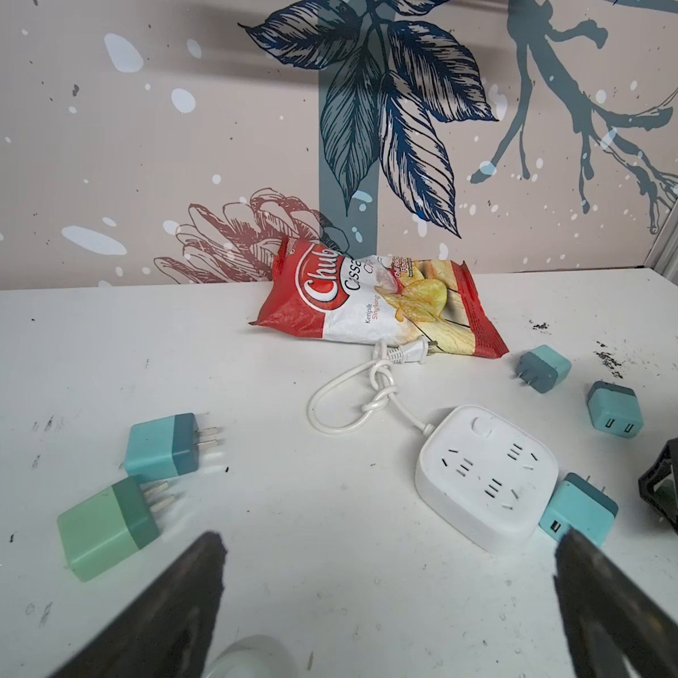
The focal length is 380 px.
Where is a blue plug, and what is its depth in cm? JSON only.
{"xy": [164, 450], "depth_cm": 28.6}
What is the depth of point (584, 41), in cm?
51.1
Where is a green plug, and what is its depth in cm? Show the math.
Pixel: (106, 529)
Endpoints: (99, 493), (134, 552)
Span in the image = sqrt((134 - 99)**2 + (552 - 493)**2) = 69 px
Real span ~ 4.3 cm
Distance from the camera = focal length * real span / span in the image = 380 * 4.3 / 69 = 23.7 cm
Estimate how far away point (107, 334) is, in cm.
41.6
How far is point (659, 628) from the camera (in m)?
0.064
